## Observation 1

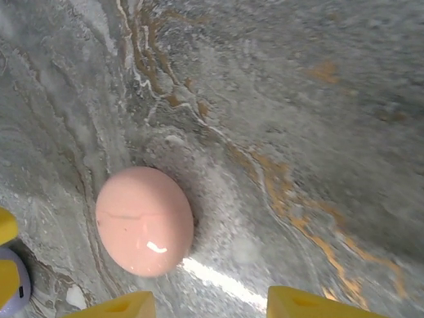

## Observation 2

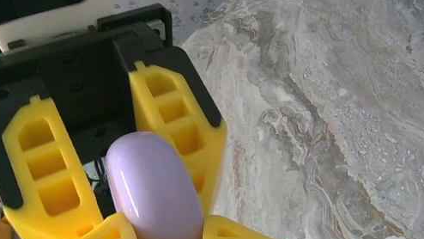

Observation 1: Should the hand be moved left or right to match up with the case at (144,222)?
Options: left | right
left
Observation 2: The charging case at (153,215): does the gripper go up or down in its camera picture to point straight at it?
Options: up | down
up
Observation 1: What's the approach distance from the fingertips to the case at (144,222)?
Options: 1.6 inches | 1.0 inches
1.6 inches
